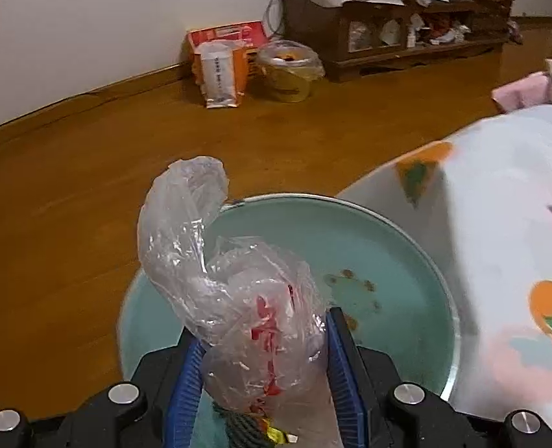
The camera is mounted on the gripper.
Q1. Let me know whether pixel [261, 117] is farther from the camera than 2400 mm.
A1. No.

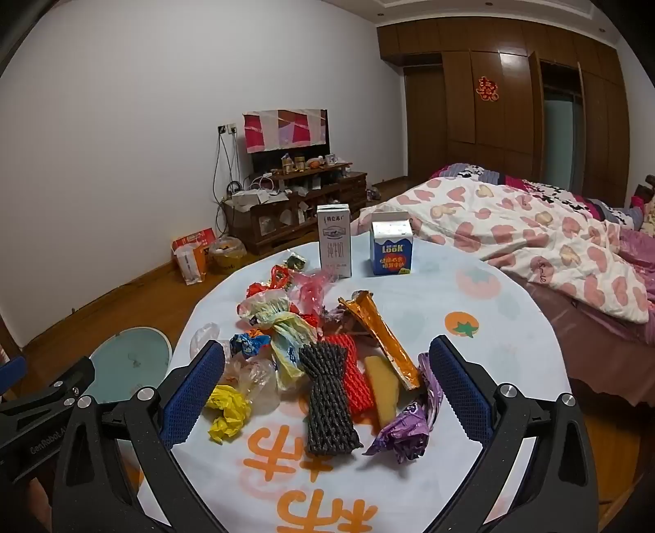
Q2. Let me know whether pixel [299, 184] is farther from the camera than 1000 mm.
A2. Yes.

